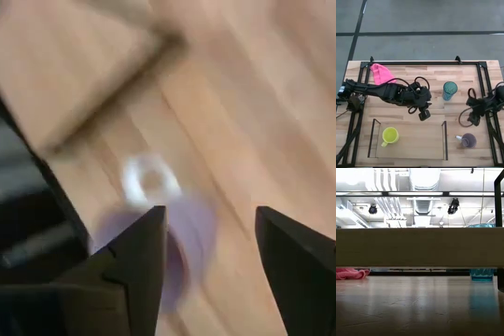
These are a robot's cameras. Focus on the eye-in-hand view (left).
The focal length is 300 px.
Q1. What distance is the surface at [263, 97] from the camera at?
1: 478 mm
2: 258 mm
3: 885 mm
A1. 2: 258 mm

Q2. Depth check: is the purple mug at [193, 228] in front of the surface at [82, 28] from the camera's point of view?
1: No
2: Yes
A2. 2: Yes

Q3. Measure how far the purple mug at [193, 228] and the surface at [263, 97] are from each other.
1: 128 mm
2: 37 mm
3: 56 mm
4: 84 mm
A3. 1: 128 mm

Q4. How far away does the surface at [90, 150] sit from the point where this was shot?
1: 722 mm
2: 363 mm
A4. 2: 363 mm

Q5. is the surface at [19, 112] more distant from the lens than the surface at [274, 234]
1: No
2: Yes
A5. 2: Yes

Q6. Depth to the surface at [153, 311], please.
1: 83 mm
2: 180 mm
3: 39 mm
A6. 1: 83 mm

